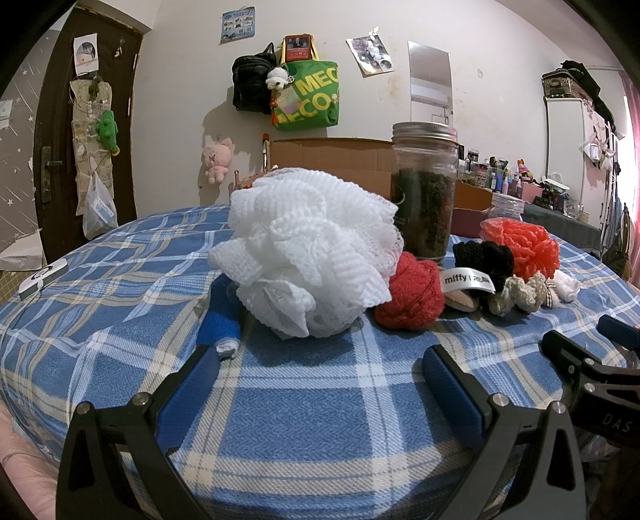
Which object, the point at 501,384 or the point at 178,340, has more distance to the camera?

point at 178,340

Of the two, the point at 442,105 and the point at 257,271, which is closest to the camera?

point at 257,271

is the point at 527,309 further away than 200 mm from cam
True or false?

false

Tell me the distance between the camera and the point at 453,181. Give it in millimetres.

172

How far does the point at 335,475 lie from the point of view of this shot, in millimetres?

61

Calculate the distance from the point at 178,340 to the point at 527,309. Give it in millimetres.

215

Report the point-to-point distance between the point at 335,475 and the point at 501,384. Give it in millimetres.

88

